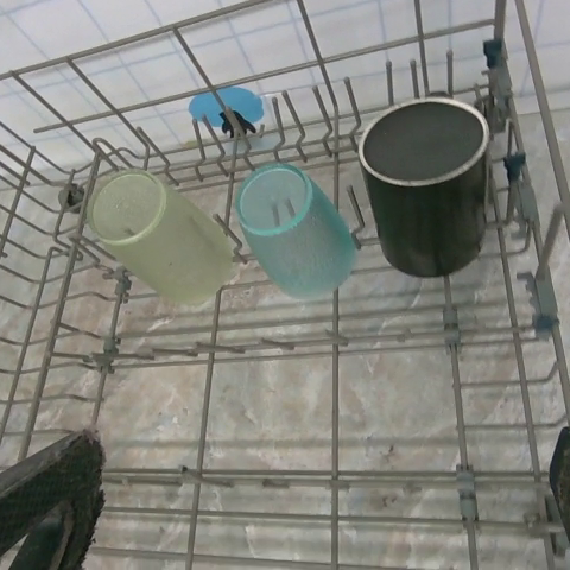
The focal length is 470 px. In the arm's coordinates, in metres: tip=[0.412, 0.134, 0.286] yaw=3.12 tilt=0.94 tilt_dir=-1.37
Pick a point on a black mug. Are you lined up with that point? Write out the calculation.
Black mug: at (424, 187)
Going straight down, the gripper lands at: (436, 496)
Error right in the picture ~ 0.023 m (measured in the arm's xy plane; from this camera angle, the point appears left of the landing spot)
Error up in the picture ~ 0.162 m
Picture right, in the arm's axes = (cos(yaw), sin(yaw)) = (cos(3.12), sin(3.12)) = (-1.000, 0.022)
Picture up, in the arm's axes = (-sin(yaw), cos(yaw)) = (-0.022, -1.000)
Move = error right * picture right + error up * picture up = 0.023 * (-1.000, 0.022) + 0.162 * (-0.022, -1.000) = (-0.027, -0.161) m
Goal = tip + move = (0.412, 0.134) + (-0.027, -0.161) = (0.385, -0.027) m
Distance to move = sqrt((-0.027)**2 + (-0.161)**2) = 0.163 m
Lined up (within 0.02 m)? 0.163 >= 0.02, so no
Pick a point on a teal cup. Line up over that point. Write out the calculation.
Teal cup: at (293, 228)
Going straight down, the gripper lands at: (436, 496)
Error right in the picture ~ -0.063 m
Error up in the picture ~ 0.156 m
Picture right, in the arm's axes = (cos(yaw), sin(yaw)) = (cos(3.12), sin(3.12)) = (-1.000, 0.022)
Picture up, in the arm's axes = (-sin(yaw), cos(yaw)) = (-0.022, -1.000)
Move = error right * picture right + error up * picture up = -0.063 * (-1.000, 0.022) + 0.156 * (-0.022, -1.000) = (0.060, -0.157) m
Goal = tip + move = (0.412, 0.134) + (0.060, -0.157) = (0.472, -0.023) m
Distance to move = sqrt(0.060**2 + (-0.157)**2) = 0.168 m
Already lined up (within 0.02 m)? 0.168 >= 0.02, so no
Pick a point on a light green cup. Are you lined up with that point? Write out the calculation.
Light green cup: at (156, 233)
Going straight down, the gripper lands at: (436, 496)
Error right in the picture ~ -0.157 m
Error up in the picture ~ 0.160 m
Picture right, in the arm's axes = (cos(yaw), sin(yaw)) = (cos(3.12), sin(3.12)) = (-1.000, 0.022)
Picture up, in the arm's axes = (-sin(yaw), cos(yaw)) = (-0.022, -1.000)
Move = error right * picture right + error up * picture up = -0.157 * (-1.000, 0.022) + 0.160 * (-0.022, -1.000) = (0.153, -0.163) m
Goal = tip + move = (0.412, 0.134) + (0.153, -0.163) = (0.565, -0.029) m
Distance to move = sqrt(0.153**2 + (-0.163)**2) = 0.224 m
Lined up (within 0.02 m)? 0.224 >= 0.02, so no
